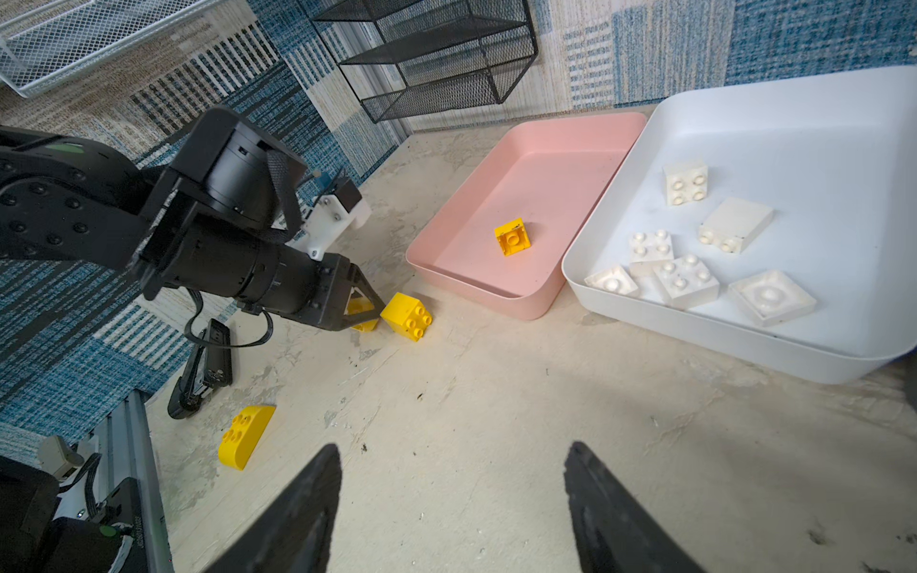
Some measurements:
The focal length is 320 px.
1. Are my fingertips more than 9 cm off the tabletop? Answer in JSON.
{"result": true}
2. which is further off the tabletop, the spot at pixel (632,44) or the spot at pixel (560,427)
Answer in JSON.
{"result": "spot at pixel (632,44)"}
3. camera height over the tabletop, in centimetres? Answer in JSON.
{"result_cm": 24.8}
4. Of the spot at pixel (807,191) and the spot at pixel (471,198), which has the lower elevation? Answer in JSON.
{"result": "spot at pixel (807,191)"}
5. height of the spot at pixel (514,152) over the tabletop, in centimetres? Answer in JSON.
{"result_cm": 1.6}
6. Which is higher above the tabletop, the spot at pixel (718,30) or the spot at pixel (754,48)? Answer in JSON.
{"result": "spot at pixel (718,30)"}
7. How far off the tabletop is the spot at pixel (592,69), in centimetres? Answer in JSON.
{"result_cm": 4.1}
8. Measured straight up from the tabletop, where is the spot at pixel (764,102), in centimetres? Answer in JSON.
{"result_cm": 2.6}
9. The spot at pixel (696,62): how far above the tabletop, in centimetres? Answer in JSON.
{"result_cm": 2.5}
